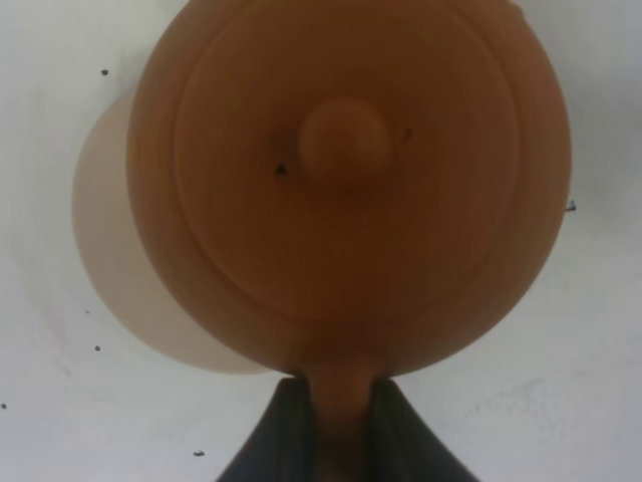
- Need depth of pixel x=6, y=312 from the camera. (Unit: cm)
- 24.7 cm
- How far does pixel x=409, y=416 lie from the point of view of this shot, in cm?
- 10.1 cm
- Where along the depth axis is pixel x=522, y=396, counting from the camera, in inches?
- 8.6 in
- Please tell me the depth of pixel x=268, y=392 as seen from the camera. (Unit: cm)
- 23.6 cm
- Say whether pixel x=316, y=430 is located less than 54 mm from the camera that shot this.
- No
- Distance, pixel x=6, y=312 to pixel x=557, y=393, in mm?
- 213 mm
